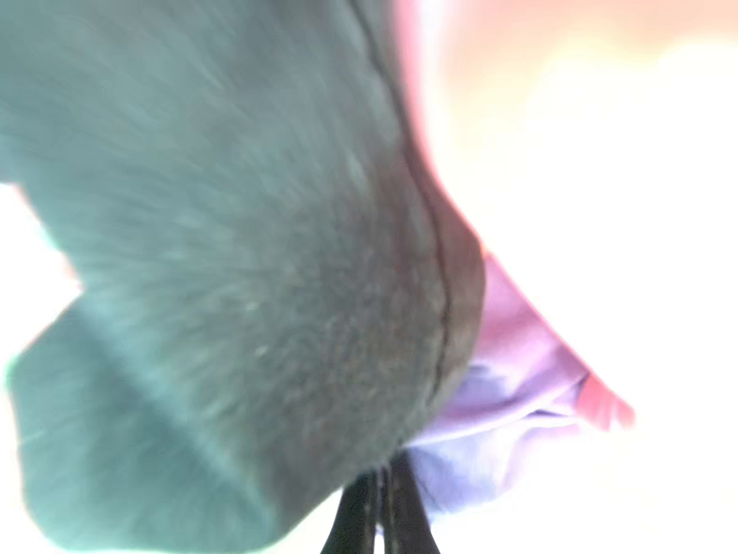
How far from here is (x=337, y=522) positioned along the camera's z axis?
68 millimetres

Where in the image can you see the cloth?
[505,383]

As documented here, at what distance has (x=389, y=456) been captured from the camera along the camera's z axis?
8.3 cm

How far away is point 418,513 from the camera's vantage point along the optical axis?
0.218ft

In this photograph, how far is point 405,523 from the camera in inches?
2.53
